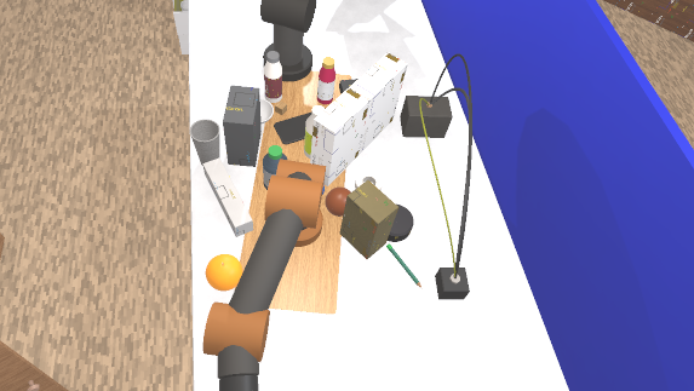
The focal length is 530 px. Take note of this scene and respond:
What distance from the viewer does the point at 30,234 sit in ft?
6.720

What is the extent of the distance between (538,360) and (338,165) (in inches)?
23.32

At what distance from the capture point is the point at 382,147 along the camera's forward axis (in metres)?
1.347

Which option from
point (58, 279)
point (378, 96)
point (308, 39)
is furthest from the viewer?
point (58, 279)

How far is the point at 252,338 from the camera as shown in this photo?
0.830 meters

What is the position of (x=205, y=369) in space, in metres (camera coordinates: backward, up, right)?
(-1.003, -0.330, -0.269)

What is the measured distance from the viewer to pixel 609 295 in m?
1.005

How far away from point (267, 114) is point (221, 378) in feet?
2.383

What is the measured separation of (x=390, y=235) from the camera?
1.173 m

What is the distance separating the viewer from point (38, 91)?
2.440 metres

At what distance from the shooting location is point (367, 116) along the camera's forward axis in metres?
1.210

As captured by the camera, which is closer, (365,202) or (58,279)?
(365,202)

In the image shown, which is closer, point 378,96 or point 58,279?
point 378,96

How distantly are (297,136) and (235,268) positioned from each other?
41.1cm

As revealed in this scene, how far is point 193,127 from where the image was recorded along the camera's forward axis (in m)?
1.180

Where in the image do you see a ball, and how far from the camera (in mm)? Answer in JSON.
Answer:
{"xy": [337, 201], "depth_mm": 1170}

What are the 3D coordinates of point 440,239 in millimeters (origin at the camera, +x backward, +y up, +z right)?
(-1217, -99, 212)

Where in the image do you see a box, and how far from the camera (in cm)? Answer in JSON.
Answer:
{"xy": [242, 125], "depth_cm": 114.4}

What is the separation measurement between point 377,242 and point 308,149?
0.302 m

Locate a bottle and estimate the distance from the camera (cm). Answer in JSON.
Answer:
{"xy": [273, 78], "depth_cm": 131.4}
